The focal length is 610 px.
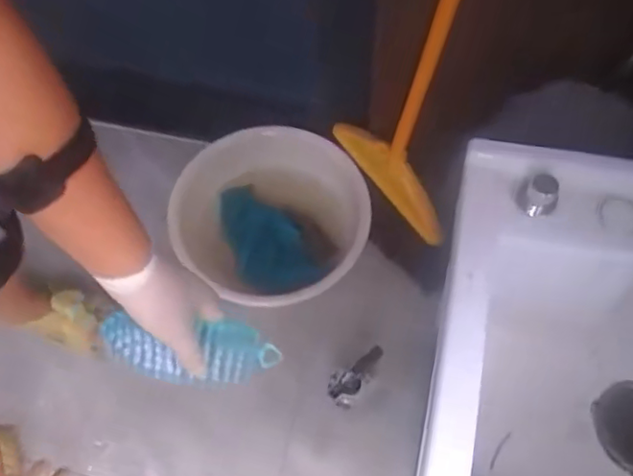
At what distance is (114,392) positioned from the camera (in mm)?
911

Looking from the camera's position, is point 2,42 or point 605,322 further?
point 605,322

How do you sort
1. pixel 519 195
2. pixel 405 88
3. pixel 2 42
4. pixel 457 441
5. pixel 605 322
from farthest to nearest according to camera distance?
pixel 405 88 > pixel 605 322 > pixel 519 195 > pixel 457 441 > pixel 2 42

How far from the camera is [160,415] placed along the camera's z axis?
0.896 metres

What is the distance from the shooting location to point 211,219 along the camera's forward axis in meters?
0.962

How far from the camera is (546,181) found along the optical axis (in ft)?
1.914

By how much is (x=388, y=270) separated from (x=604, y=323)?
14.18 inches

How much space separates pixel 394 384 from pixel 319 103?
487mm

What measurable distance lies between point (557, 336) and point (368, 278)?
1.102 ft

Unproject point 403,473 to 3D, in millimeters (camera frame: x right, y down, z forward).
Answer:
(122, 331, 857)

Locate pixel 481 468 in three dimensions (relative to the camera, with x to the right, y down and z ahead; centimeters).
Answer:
(19.1, 26.6, 70.3)

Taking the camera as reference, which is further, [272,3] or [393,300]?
[393,300]

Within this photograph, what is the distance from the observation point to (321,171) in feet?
3.182

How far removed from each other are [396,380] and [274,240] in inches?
11.43

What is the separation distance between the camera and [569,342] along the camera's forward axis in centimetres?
74.2

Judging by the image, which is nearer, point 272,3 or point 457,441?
point 457,441

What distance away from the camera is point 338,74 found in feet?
3.241

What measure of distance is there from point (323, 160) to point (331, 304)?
23.1 cm

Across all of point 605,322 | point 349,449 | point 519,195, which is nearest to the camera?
point 519,195

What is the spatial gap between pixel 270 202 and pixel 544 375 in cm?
50.4

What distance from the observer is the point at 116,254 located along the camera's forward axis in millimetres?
445

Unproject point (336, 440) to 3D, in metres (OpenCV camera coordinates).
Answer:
(0.028, 0.292, 0.882)

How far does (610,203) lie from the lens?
614mm
